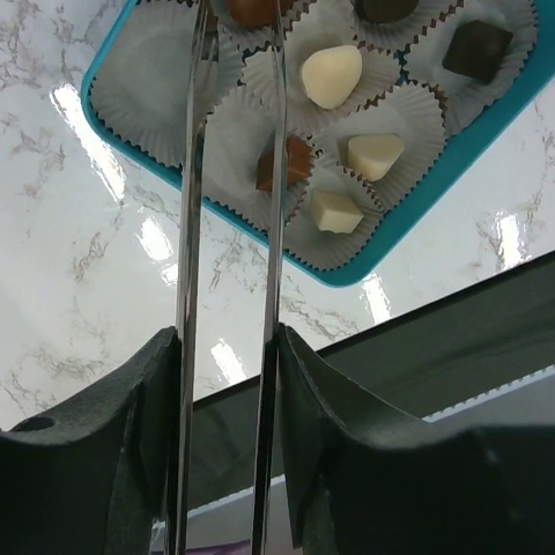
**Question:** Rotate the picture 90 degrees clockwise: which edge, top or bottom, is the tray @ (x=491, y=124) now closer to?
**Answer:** Bottom.

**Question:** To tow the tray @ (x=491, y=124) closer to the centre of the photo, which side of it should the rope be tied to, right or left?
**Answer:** Left.

